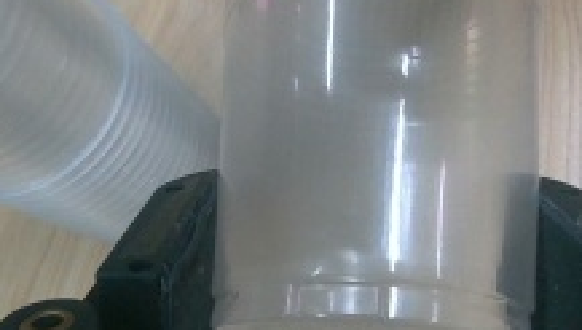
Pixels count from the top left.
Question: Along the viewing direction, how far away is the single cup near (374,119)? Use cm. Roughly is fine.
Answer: The single cup near (374,119) sits about 8 cm away.

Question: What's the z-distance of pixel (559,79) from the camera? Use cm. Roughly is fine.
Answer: Roughly 23 cm.

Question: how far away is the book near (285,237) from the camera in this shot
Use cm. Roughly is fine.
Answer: There isn't a book in this view.

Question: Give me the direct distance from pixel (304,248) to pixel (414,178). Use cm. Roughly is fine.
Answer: About 2 cm, straight-line.

